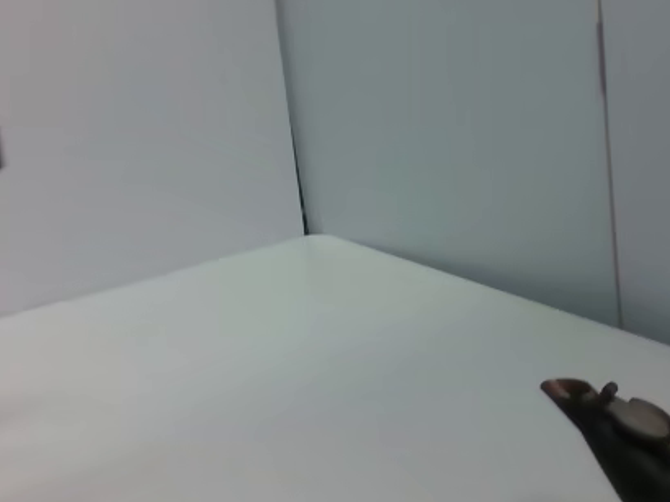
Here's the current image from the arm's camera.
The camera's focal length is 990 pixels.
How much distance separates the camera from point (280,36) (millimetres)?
958 mm
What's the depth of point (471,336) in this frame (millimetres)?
682 mm
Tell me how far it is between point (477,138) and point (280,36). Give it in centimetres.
28.5 cm
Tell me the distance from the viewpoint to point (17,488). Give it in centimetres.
55.5 cm
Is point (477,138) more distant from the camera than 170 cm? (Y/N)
N
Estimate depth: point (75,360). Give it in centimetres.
73.6 cm
